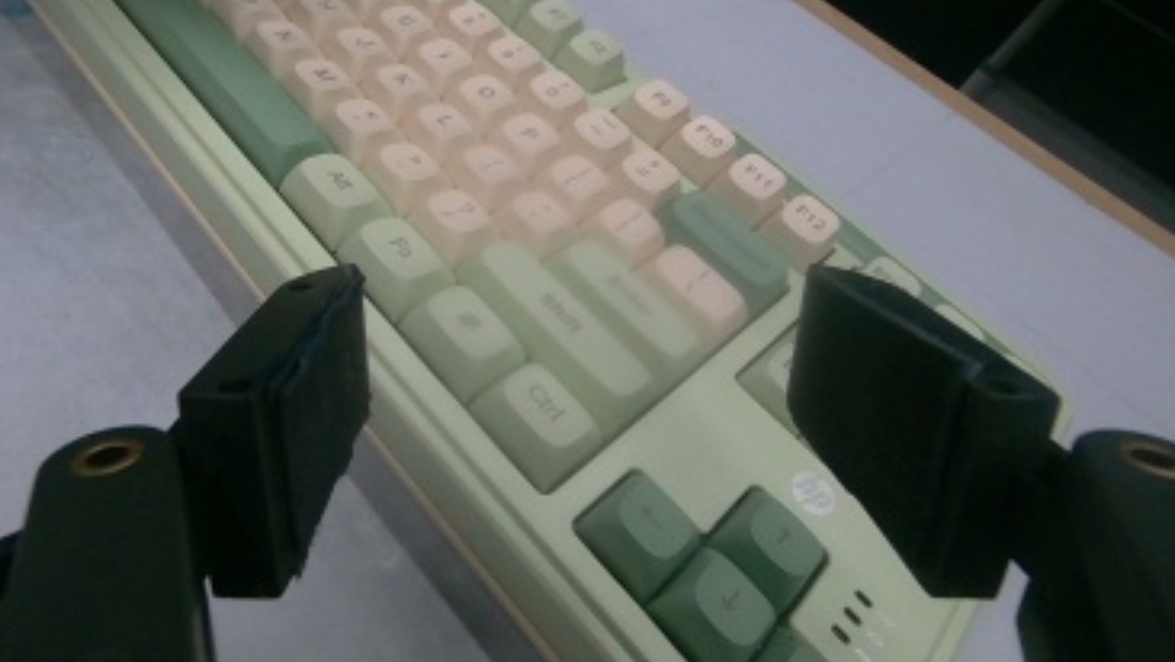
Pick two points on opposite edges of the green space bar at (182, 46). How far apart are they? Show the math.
Physical size: about 1.7 cm
Edge pixels: (165, 61), (213, 19)
Size in the image = sqrt((213 - 165)^2 + (61 - 19)^2) = 64 px
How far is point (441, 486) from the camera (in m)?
0.137
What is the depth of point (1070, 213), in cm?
34.2
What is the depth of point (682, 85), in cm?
30.6
